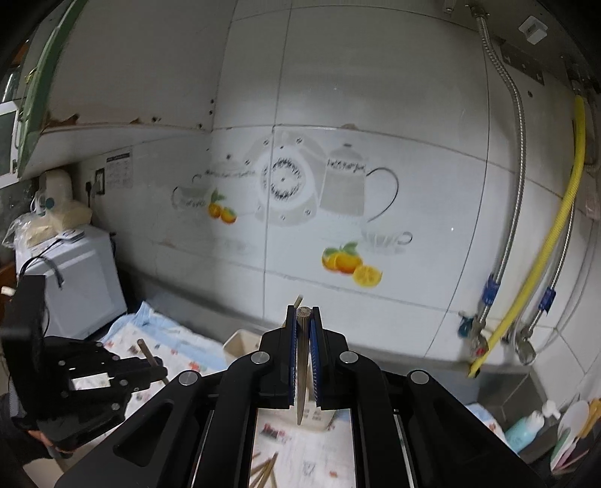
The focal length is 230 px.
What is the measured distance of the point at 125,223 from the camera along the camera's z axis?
1.717 feet

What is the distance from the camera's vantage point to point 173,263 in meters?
0.493

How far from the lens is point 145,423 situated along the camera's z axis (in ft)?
0.128

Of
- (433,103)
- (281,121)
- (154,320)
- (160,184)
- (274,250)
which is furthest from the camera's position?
(154,320)

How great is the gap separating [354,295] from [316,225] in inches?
5.19

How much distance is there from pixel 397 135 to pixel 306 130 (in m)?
0.133

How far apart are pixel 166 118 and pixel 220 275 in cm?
31.5

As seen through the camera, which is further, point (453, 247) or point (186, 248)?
point (186, 248)

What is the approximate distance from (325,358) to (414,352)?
39.0 centimetres

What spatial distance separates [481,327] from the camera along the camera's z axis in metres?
0.276

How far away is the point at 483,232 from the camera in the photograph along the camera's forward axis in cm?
26.9

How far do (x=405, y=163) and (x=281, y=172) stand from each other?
0.186 metres

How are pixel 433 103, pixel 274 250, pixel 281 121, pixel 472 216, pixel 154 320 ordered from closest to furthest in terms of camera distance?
1. pixel 433 103
2. pixel 472 216
3. pixel 281 121
4. pixel 274 250
5. pixel 154 320

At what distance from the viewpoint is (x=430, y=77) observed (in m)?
0.219

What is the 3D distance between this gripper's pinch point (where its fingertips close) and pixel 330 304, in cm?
27.4

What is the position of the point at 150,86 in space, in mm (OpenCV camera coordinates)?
(-201, -228, 198)

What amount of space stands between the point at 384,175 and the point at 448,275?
0.604 ft

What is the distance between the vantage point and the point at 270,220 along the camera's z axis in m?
0.377

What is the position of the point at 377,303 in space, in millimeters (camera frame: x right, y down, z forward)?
(130, 80, 365)

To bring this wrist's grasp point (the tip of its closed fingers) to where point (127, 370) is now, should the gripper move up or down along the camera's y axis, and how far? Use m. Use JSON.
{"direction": "down", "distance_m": 0.068}

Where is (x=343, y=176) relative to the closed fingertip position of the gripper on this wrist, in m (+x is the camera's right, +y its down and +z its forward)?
(0.062, -0.150, 0.187)

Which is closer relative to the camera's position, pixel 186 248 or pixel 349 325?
pixel 349 325

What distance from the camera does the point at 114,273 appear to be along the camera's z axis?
47.5 cm

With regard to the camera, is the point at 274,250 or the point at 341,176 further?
the point at 274,250

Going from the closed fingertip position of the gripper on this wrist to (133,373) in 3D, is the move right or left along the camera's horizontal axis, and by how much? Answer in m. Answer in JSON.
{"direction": "left", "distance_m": 0.151}

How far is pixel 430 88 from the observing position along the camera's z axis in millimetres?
227

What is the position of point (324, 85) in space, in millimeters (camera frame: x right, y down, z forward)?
(36, -253, 275)
